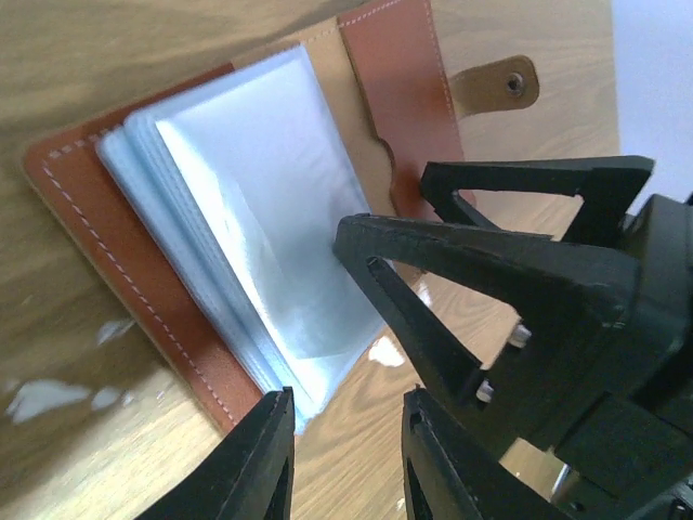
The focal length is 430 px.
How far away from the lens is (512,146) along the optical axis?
253 millimetres

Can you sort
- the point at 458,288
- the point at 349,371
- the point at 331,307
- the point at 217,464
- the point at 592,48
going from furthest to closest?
the point at 592,48
the point at 458,288
the point at 349,371
the point at 331,307
the point at 217,464

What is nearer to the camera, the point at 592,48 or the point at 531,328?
the point at 531,328

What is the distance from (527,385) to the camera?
91mm

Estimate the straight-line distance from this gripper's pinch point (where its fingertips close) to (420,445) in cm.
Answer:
2.2

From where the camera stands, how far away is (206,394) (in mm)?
115

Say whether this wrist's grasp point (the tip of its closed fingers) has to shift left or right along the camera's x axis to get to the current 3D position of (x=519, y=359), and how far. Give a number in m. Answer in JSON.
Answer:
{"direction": "right", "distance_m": 0.038}

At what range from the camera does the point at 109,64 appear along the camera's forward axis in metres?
0.10

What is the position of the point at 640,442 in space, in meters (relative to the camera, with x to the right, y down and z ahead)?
(0.059, 0.036, 0.084)

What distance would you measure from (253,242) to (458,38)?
16.2cm

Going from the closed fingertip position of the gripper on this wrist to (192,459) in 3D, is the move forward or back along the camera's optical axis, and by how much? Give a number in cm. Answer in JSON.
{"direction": "forward", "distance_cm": 1.9}

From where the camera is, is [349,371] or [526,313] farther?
[349,371]

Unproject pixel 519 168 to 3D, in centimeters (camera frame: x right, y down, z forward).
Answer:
(6.3, -3.5, 15.4)

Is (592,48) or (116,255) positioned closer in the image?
(116,255)

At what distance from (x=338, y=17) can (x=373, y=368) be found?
5.00 inches

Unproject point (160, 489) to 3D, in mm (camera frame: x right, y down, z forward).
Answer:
(-47, 58, 108)

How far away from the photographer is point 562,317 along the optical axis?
0.08 metres

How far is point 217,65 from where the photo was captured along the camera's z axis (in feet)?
0.38

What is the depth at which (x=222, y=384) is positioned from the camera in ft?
0.39

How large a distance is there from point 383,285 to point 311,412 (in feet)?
0.15

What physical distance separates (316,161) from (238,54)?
0.04m

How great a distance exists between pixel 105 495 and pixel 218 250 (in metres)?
0.06

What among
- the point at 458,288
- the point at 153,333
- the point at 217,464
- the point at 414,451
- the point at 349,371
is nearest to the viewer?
the point at 217,464

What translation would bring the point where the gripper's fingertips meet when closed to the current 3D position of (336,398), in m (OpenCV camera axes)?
(-0.004, 0.014, 0.058)

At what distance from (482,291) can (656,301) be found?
3.2 centimetres

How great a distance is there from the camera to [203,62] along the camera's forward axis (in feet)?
0.37

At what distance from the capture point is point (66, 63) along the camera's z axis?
0.09 meters
